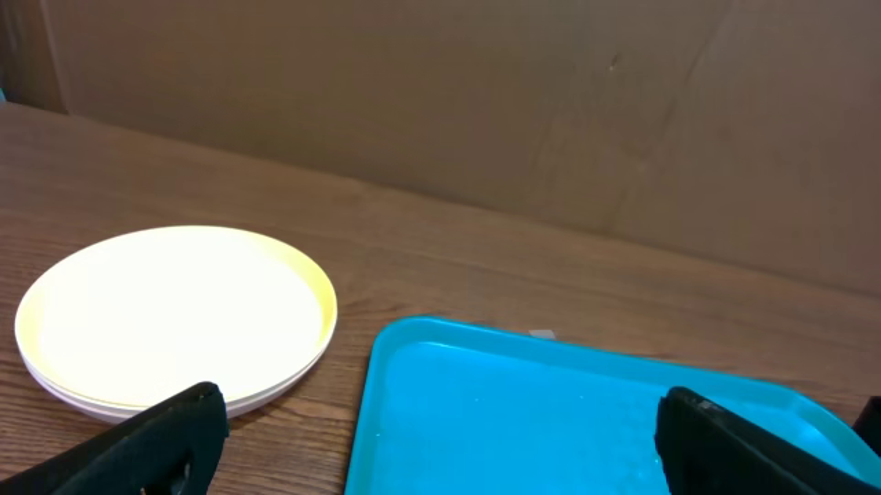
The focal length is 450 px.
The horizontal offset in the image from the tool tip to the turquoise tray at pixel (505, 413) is 4.6 centimeters right.
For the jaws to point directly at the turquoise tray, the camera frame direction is down.
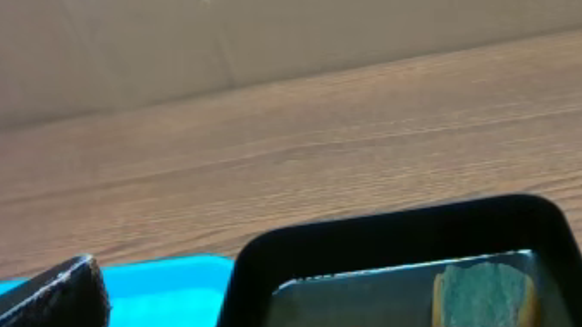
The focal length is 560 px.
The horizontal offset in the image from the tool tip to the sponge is 5.7 centimeters right.
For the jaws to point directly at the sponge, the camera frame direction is down.
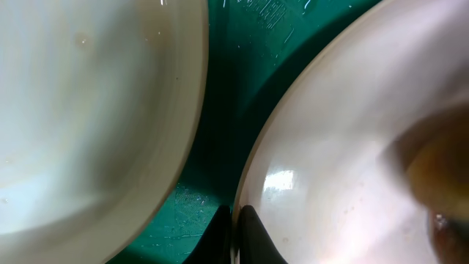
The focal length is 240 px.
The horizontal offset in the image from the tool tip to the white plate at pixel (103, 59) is 4.3 centimeters left.
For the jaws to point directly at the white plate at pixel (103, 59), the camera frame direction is up.
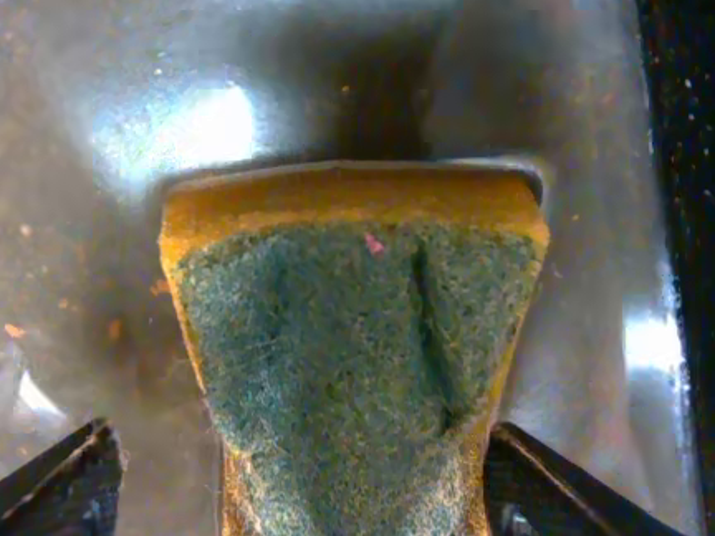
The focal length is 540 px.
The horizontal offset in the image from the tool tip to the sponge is 0.7 centimeters right.
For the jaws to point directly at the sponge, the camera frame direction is up.
